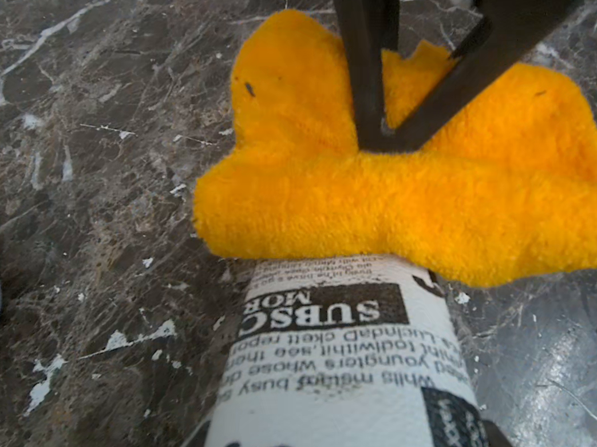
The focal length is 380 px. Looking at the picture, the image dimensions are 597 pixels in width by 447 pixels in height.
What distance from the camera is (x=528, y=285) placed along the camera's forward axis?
0.17 metres

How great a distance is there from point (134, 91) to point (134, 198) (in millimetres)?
71

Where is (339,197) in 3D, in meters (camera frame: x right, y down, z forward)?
(0.012, -0.007, 0.109)

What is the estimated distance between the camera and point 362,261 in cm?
10.8

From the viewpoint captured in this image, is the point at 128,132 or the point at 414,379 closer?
the point at 414,379

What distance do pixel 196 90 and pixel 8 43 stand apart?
13.7cm

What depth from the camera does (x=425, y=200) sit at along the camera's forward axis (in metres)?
0.11

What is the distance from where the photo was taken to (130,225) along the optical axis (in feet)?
0.70

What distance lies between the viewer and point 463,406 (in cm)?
7.6

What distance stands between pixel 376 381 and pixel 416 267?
0.130ft

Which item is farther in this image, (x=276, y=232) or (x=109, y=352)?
(x=109, y=352)

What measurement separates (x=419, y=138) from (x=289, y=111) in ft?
0.15

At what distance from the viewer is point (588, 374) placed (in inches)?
6.05

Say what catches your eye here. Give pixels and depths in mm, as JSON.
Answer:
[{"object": "eyeglass case", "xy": [337, 359], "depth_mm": 83}, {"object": "orange cloth", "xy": [426, 204], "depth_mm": 106}]

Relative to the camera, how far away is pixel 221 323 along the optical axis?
186 mm

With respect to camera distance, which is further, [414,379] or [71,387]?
[71,387]

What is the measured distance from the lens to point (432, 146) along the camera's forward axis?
0.415 feet

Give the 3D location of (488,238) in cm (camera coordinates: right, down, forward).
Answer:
(5.4, 0.4, 10.3)
